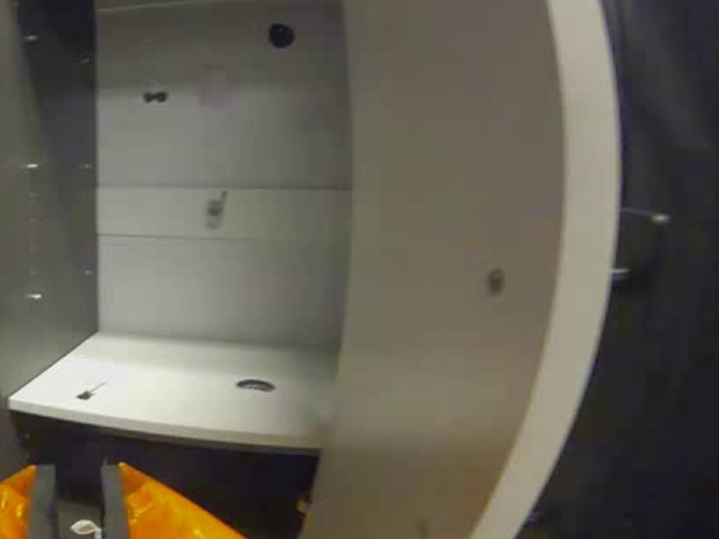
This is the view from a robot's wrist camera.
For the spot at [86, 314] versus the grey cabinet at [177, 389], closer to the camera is the grey cabinet at [177, 389].
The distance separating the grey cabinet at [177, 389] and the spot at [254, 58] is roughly 20in.
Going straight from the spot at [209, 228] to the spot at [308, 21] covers 15in.
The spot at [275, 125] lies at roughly 30in from the camera.
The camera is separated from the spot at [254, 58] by 30in.
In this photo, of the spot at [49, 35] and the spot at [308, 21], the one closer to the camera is the spot at [49, 35].
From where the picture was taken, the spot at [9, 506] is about 4in away.
